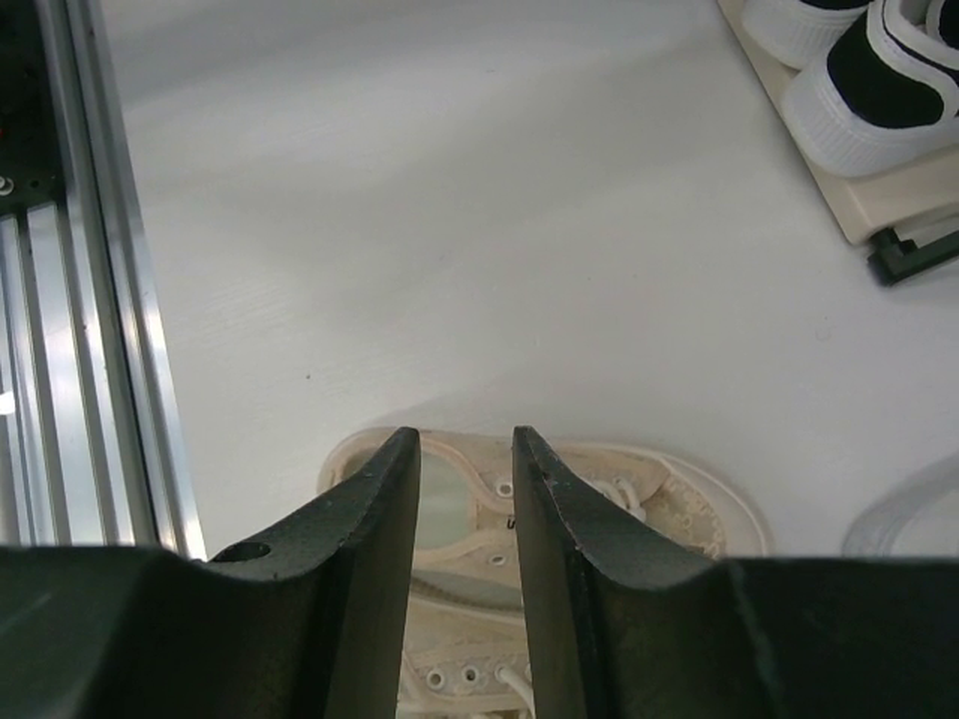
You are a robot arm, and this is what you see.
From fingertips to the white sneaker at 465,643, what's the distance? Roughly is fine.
17 centimetres

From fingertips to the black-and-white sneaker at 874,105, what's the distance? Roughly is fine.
32 centimetres

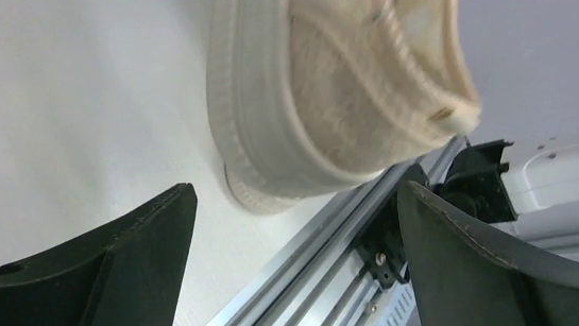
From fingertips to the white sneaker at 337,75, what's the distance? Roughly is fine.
5 centimetres

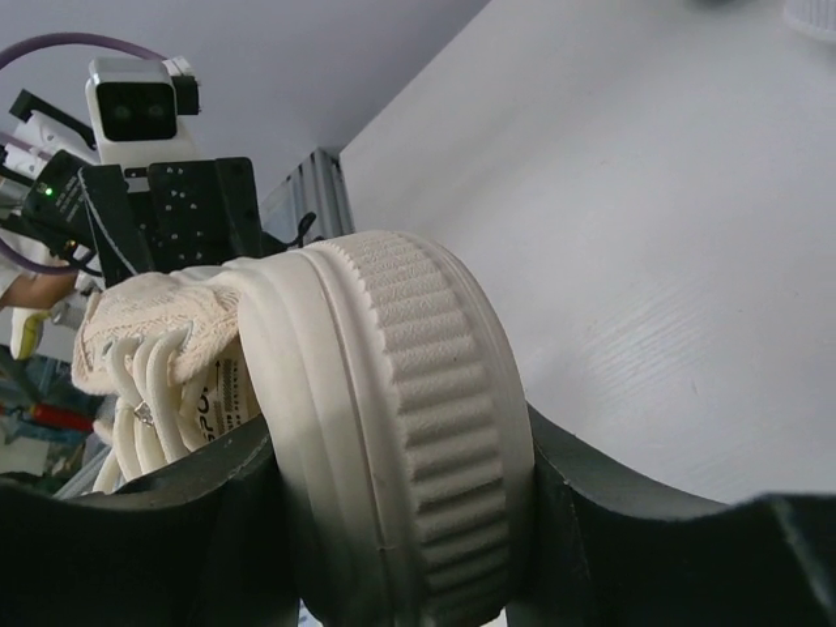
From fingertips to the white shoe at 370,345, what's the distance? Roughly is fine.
6 centimetres

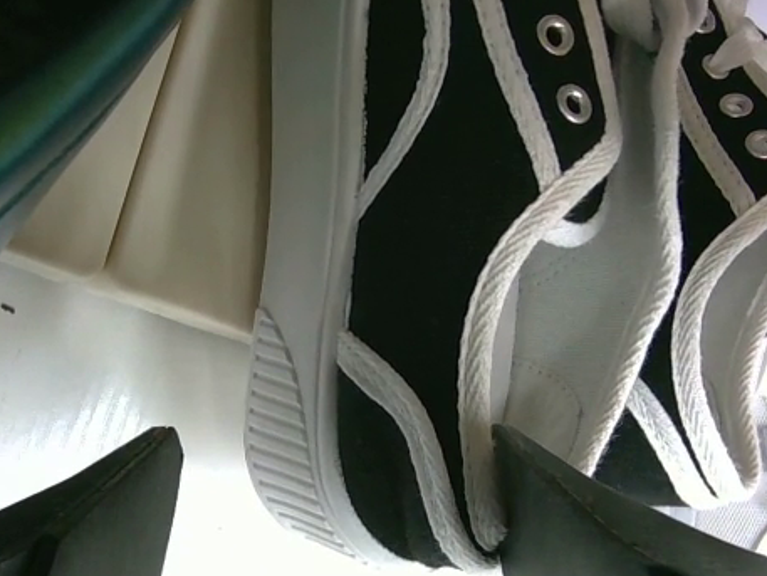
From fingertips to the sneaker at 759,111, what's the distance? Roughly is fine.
16 centimetres

